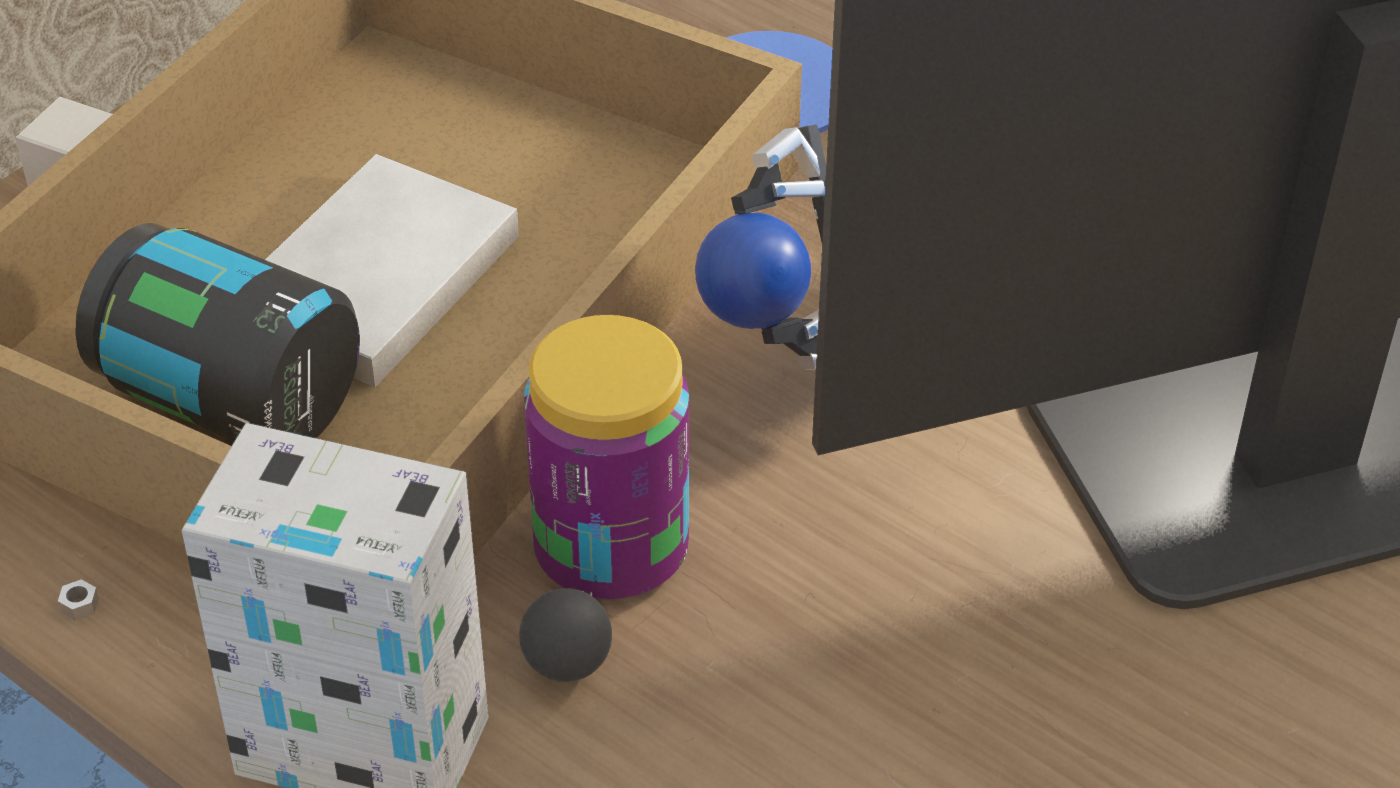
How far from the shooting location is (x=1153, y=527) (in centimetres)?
118.9

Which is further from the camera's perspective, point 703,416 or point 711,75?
point 711,75

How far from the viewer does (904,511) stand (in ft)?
3.97

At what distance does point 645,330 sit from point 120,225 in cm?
36.5

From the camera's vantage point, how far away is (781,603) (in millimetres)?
1167

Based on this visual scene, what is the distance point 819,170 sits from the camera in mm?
1200

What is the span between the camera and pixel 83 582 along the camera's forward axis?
1.16 m

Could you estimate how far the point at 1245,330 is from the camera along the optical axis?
1.16 meters

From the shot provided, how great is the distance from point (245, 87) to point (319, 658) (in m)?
0.48

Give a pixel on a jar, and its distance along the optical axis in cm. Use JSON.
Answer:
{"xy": [608, 456], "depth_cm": 109.2}

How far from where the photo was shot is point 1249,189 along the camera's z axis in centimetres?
109.5

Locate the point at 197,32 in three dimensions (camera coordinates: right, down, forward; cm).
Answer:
(-39.9, -28.7, 194.4)

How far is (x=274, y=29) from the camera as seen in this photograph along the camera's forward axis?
1397 millimetres

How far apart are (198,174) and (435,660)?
0.47m

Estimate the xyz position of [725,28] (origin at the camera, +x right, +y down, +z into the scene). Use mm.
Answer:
(16, -222, 1490)

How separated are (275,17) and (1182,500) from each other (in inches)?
22.84

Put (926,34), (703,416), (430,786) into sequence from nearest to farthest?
1. (926,34)
2. (430,786)
3. (703,416)
